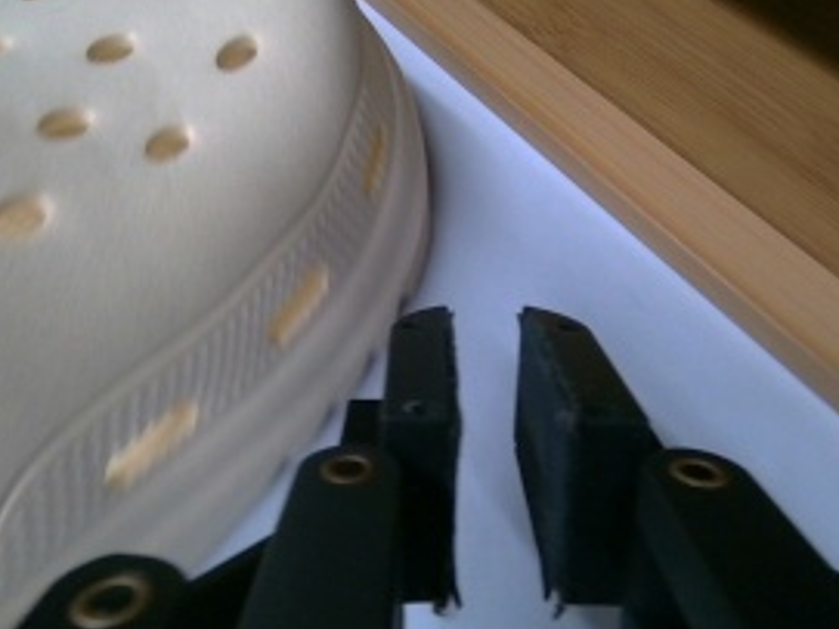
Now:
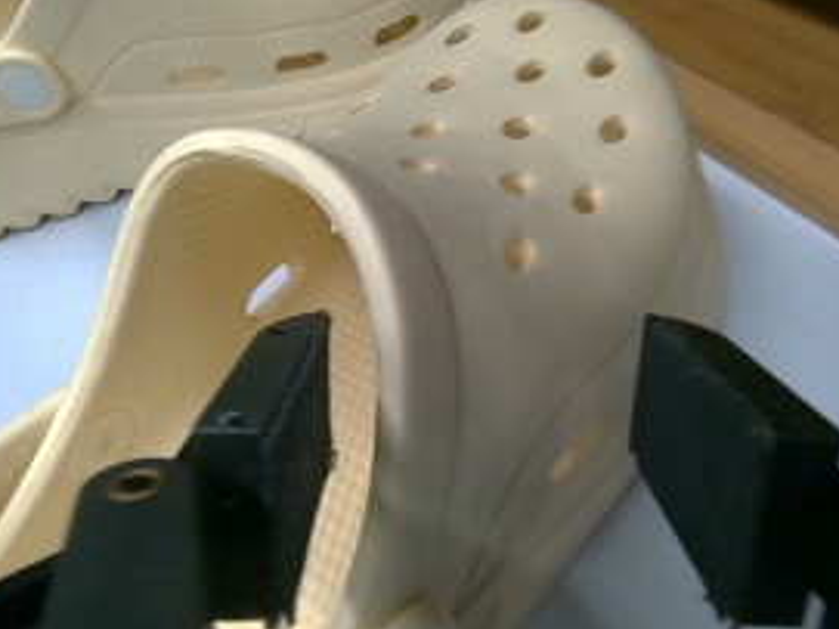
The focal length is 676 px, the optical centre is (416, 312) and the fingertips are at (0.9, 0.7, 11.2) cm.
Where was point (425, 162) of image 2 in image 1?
out of view
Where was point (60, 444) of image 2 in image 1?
out of view
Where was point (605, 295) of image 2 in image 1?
[161, 265]
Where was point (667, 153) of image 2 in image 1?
[299, 84]
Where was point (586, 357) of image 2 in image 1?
[120, 348]
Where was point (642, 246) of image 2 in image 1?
[235, 198]
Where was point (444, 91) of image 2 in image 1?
out of view
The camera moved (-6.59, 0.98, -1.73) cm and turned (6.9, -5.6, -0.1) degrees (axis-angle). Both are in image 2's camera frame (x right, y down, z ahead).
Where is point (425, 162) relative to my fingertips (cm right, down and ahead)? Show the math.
Match in image 1: out of view, so can't triangulate
Estimated depth ≈ 11.9 cm
Right of the camera = (x − centre x) × depth ÷ focal length = (425 − 416) × 11.9 ÷ 676 = 0.2 cm
Down from the camera = (y − centre y) × depth ÷ focal length = (162 − 312) × 11.9 ÷ 676 = -2.6 cm
From the fingertips = (right, down, depth) − fingertips = (0.2, -2.6, 11.9) − (0.9, 0.7, 11.2) = (-0.7, -3.3, 0.7) cm
Would the fingertips close on that exact spot? no
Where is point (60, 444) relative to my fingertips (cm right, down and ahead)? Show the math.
Match in image 1: out of view, so can't triangulate
Estimated depth ≈ 13.2 cm
Right of the camera = (x − centre x) × depth ÷ focal length = (60 − 416) × 13.2 ÷ 676 = -7.0 cm
Down from the camera = (y − centre y) × depth ÷ focal length = (444 − 312) × 13.2 ÷ 676 = 2.6 cm
From the fingertips = (right, down, depth) − fingertips = (-7.0, 2.6, 13.2) − (0.9, 0.7, 11.2) = (-7.9, 1.9, 2.0) cm
Would the fingertips close on that exact spot? no
